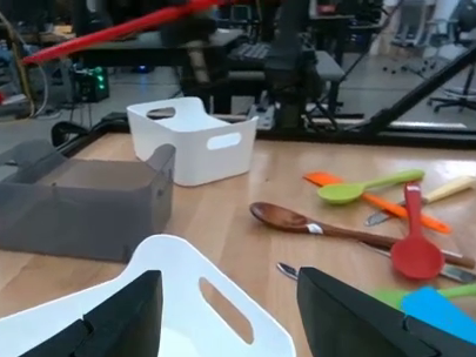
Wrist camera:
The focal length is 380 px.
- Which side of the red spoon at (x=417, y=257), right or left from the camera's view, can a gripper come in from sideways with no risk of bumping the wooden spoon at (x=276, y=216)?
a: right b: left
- a
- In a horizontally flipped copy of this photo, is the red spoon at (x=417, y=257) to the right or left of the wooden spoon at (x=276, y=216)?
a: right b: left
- b
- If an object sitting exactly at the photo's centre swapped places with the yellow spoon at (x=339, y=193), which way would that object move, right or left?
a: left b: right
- b
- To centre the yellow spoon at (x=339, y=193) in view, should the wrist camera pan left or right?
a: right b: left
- a
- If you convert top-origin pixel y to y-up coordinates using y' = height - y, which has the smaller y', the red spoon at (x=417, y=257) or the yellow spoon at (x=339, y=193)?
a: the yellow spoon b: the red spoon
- b
